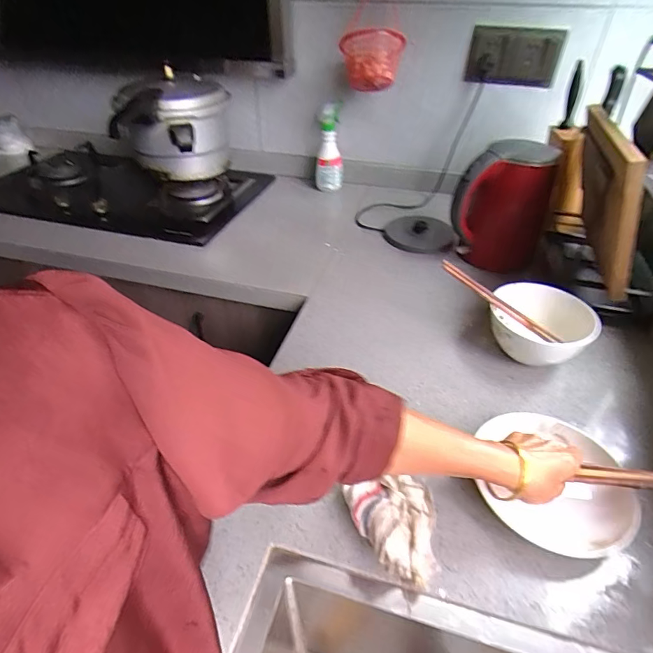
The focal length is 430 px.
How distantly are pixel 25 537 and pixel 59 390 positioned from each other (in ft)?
0.19

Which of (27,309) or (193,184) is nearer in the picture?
(27,309)

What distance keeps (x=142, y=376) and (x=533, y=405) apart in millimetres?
574

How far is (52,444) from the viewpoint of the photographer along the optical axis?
0.17m

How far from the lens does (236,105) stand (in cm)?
125.4

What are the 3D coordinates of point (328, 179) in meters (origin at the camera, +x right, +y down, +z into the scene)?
(0.007, -0.411, 1.202)

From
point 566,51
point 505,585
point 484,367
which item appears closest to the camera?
point 505,585

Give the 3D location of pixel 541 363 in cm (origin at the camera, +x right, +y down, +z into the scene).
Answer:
(33.2, 5.8, 66.4)

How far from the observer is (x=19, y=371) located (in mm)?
164

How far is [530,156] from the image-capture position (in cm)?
81.8

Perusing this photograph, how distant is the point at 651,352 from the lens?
69.0 cm

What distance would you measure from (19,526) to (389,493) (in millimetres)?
389

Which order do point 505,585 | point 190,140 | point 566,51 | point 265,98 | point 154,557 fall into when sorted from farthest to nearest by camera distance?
point 265,98
point 566,51
point 190,140
point 505,585
point 154,557

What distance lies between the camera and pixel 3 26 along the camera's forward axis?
4.515ft

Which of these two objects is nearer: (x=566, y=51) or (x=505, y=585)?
(x=505, y=585)

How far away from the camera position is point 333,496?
50.4 centimetres

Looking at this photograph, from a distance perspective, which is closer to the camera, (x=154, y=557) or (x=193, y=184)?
(x=154, y=557)

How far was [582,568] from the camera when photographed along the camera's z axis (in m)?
0.45

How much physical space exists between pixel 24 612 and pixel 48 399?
7.9 centimetres

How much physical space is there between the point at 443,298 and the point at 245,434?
0.62 m

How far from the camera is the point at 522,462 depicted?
0.43 m

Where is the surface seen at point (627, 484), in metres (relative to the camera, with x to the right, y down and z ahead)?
(0.328, 0.173, 0.469)

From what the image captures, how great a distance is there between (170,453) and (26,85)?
1755 mm
